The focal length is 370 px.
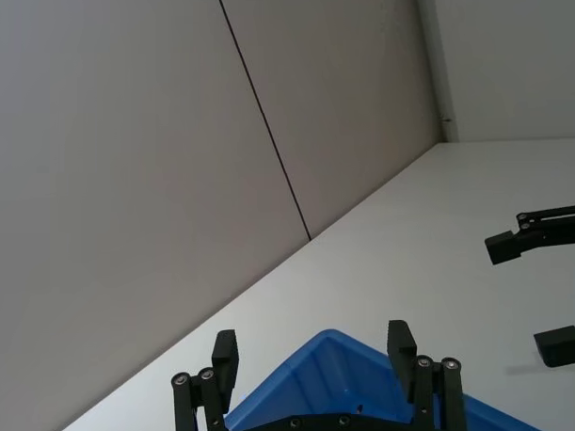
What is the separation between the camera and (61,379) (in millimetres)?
409

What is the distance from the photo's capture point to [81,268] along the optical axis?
1.350 ft

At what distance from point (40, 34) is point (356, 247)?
0.46m

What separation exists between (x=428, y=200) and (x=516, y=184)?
129 mm

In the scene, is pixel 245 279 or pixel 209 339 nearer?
pixel 209 339

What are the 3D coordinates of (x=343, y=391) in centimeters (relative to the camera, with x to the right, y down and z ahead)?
(4.9, 15.5, 32.7)

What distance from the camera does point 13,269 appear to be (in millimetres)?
371

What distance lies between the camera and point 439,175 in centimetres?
68.0

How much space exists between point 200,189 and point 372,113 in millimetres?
367

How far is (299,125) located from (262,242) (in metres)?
0.19

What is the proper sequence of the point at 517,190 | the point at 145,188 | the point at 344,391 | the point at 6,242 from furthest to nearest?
the point at 517,190
the point at 145,188
the point at 6,242
the point at 344,391

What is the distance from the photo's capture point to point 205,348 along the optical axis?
459 millimetres

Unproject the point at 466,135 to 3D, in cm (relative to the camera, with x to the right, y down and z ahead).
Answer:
(37.8, -17.0, 77.3)

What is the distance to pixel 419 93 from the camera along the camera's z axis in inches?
30.14

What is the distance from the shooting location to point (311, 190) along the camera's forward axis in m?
0.61

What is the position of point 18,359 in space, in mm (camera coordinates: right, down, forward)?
(-276, 148, 381)

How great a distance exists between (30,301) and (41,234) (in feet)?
0.23

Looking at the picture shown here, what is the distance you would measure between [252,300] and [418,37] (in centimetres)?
61.6

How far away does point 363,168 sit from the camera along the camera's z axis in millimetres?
689

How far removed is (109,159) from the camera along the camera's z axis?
1.380 ft

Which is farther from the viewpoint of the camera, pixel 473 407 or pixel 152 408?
pixel 152 408

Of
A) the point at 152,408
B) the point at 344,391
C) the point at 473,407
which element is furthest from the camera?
the point at 152,408

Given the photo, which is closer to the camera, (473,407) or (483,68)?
(473,407)
